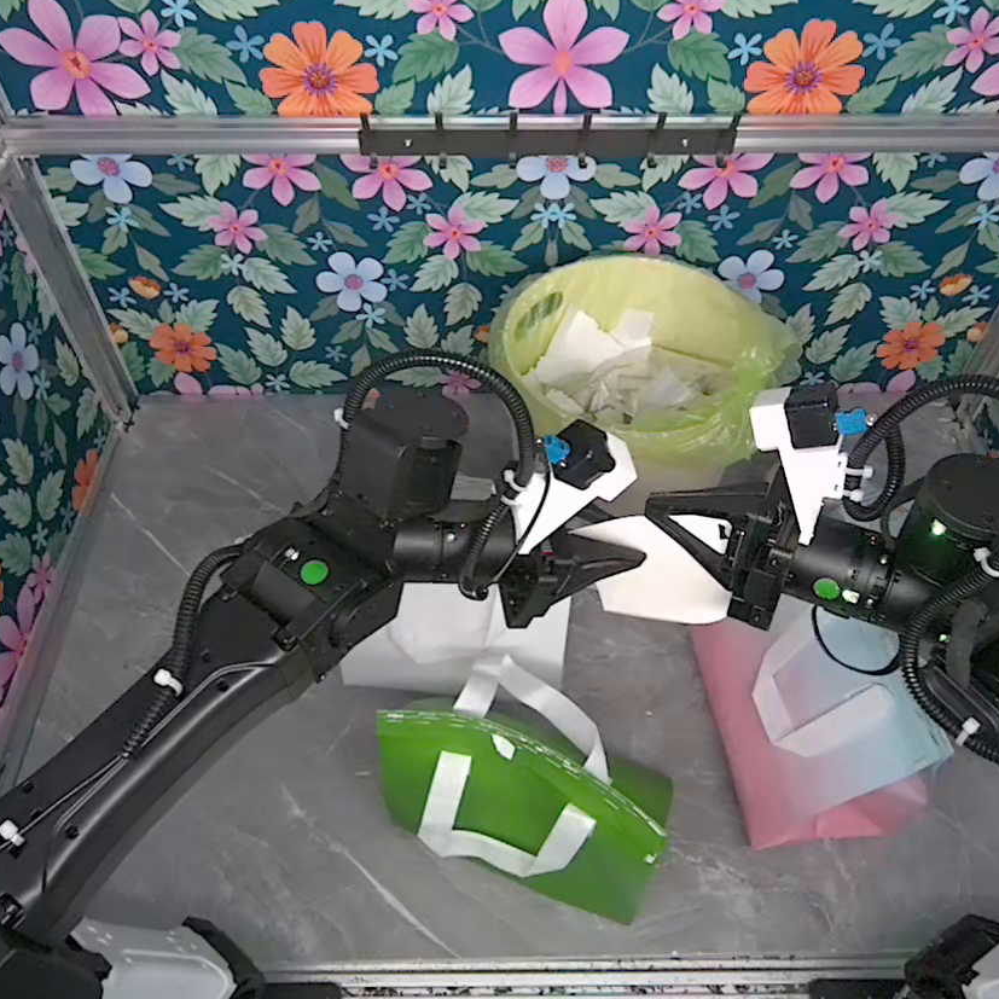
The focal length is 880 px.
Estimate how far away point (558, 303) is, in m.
0.97
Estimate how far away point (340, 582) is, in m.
0.49
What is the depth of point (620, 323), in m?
1.01
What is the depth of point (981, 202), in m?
1.04
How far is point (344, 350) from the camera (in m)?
1.20
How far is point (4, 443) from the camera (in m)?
1.01
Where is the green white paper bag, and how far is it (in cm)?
(512, 777), 69.0 cm
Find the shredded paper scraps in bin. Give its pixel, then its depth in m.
(622, 375), 1.023 m
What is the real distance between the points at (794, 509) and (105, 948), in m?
0.48
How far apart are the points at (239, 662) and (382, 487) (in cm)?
12.2
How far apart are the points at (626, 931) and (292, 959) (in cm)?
30.3
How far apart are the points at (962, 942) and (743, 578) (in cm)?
36.5
